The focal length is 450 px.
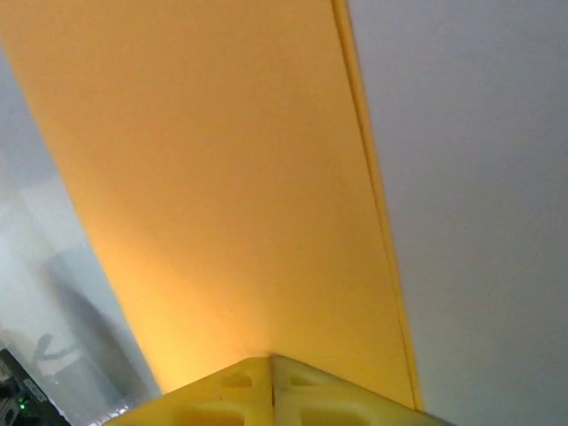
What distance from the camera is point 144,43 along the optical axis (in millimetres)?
76

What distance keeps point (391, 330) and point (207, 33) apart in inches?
1.99

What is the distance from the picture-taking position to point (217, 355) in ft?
0.359

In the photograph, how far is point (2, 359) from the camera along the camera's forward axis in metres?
0.471

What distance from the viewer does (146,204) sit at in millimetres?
102

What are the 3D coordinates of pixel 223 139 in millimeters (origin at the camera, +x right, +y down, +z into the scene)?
(-10, -12, 73)

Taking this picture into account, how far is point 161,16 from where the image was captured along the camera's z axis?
0.229 ft

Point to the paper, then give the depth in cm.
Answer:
(201, 172), 8.1 cm

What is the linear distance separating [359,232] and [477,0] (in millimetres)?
31

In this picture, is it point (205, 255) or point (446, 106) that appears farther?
point (205, 255)

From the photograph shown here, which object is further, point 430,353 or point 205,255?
point 205,255

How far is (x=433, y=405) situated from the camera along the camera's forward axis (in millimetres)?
66

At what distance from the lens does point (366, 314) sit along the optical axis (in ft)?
0.223

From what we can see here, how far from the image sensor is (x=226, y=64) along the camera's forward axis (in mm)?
65

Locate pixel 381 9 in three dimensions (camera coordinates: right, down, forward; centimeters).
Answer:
(1.0, -2.1, 4.6)

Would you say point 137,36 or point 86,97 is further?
point 86,97

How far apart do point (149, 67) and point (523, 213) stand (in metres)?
0.062

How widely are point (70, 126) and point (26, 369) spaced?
405mm
